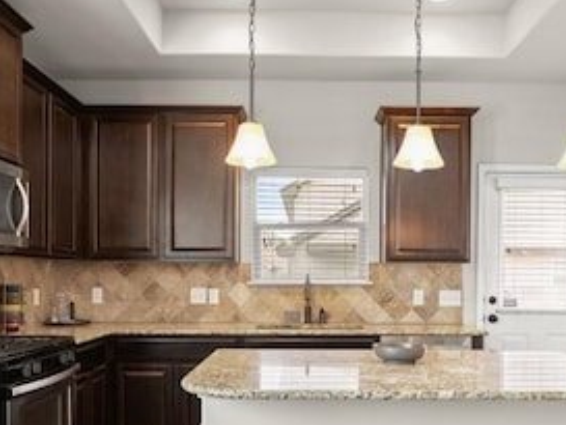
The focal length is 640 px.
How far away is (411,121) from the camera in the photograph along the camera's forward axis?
4525mm

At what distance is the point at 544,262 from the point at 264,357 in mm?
2854

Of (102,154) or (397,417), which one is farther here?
(102,154)

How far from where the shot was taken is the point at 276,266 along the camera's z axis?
15.9 ft

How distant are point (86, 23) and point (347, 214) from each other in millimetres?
2228

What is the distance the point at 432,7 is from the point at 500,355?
2.40m

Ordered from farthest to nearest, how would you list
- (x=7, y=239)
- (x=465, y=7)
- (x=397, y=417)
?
(x=465, y=7) → (x=7, y=239) → (x=397, y=417)

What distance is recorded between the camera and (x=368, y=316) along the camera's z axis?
4.80 m

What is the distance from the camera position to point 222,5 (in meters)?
4.28

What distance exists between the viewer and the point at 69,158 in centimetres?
437

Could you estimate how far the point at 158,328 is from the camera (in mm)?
4334

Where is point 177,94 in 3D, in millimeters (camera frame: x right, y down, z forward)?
(-796, -884, 4955)

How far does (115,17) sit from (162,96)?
1.26 metres

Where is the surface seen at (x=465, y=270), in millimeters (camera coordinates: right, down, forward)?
(1382, 444, 4836)

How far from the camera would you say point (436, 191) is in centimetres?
452

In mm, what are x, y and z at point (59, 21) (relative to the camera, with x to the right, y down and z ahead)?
(-1295, -1097, 3836)

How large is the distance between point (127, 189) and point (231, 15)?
4.51 feet

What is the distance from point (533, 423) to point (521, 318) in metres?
2.63

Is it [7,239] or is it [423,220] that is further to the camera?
[423,220]

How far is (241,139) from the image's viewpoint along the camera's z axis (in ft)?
8.69

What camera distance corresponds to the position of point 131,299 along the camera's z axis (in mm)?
4841

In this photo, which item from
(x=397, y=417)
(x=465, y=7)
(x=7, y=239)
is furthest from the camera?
(x=465, y=7)

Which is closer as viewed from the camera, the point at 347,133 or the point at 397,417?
the point at 397,417
